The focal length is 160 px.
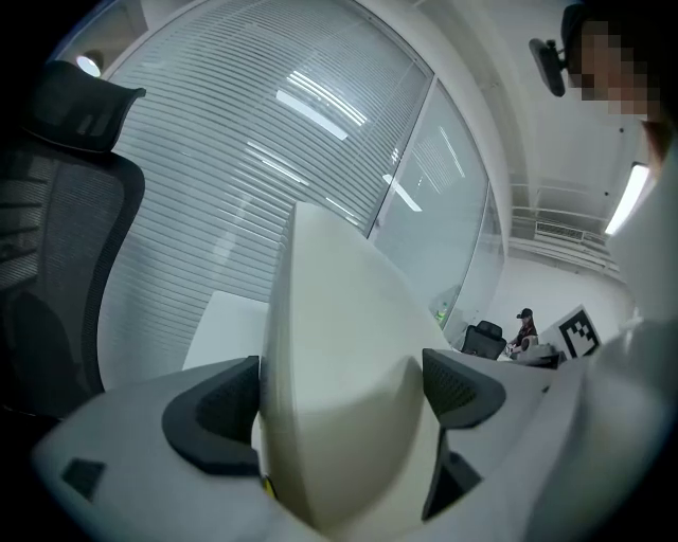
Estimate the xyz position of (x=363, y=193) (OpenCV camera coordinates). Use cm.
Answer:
(7.9, -27.4, 51.9)

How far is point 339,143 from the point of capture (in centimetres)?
43.0

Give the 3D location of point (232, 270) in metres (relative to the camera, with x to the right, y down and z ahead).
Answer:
(-0.291, -0.004, 0.380)

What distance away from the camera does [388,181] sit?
553 millimetres

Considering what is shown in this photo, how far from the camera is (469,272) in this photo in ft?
3.719

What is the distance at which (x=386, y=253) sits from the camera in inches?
23.86

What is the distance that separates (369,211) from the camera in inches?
21.59

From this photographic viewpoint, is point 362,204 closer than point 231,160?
No

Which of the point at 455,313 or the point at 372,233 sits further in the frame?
the point at 455,313

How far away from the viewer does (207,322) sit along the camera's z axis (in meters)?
0.219

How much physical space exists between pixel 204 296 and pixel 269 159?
0.411m

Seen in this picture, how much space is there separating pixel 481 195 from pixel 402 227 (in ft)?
3.670

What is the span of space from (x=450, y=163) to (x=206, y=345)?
1.233m

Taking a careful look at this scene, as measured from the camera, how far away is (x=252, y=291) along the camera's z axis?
0.419m

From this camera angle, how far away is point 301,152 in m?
0.387

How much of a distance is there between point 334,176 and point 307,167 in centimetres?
8.8

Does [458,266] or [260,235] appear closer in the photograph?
[260,235]

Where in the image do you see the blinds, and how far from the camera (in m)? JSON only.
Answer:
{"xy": [213, 160], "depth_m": 0.283}
